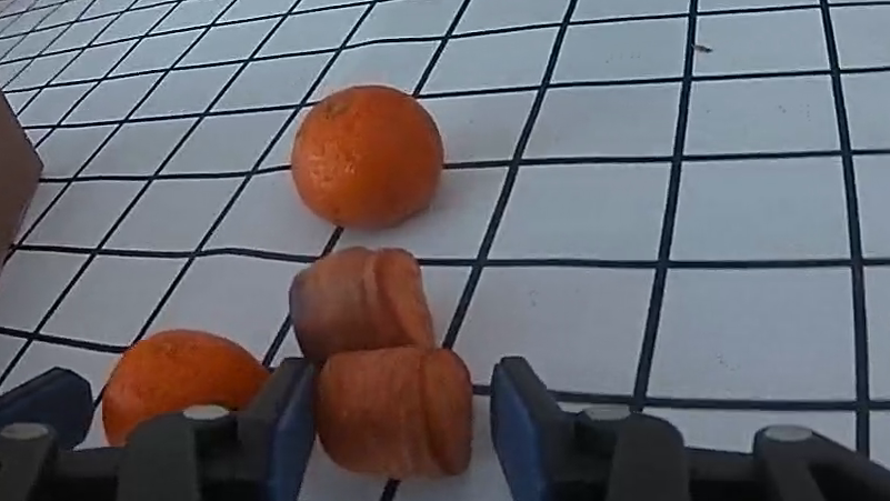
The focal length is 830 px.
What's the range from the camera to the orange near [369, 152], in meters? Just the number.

0.22

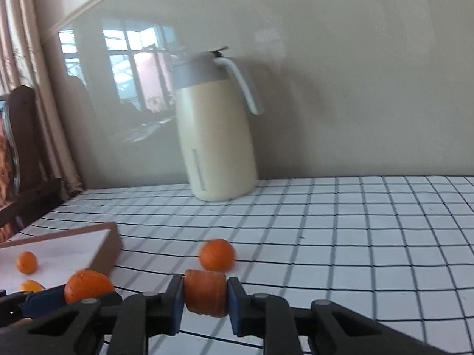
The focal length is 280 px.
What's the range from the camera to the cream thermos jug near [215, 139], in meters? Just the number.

0.47

